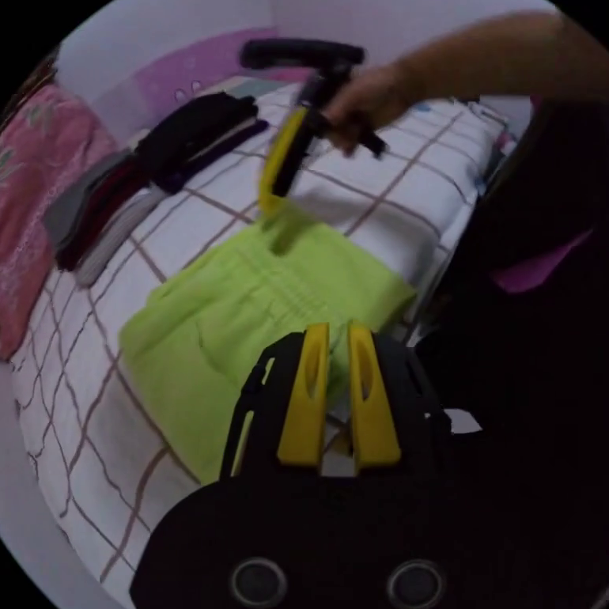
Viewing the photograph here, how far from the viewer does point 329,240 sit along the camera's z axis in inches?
13.74

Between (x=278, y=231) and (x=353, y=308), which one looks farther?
(x=278, y=231)

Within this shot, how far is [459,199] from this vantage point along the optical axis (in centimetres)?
42.5

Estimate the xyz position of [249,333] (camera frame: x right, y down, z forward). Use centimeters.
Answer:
(-7.6, 3.8, 29.8)

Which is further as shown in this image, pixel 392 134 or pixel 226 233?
pixel 392 134

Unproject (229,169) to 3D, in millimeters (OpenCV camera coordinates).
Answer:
(-208, -364, 529)

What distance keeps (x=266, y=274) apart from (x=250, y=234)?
95mm

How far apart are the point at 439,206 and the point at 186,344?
545 mm

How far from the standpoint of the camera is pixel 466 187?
1.436 ft

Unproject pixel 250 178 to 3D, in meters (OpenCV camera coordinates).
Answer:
(-0.136, -0.306, 0.490)

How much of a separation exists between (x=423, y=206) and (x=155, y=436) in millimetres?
652

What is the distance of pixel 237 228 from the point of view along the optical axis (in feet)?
1.375

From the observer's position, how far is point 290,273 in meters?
0.330

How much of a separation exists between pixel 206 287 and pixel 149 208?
0.402 metres

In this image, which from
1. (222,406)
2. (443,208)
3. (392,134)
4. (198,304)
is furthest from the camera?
(392,134)

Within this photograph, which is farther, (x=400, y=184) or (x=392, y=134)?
(x=392, y=134)

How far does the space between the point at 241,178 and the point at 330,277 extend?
37.9 cm

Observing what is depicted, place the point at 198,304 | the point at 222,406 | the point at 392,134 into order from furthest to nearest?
the point at 392,134
the point at 198,304
the point at 222,406

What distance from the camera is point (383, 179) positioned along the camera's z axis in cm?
43.7

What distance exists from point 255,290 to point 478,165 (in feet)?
2.454

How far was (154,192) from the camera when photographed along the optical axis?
0.496m

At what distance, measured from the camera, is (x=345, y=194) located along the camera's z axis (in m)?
0.426

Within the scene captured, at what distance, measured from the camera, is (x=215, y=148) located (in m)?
0.538
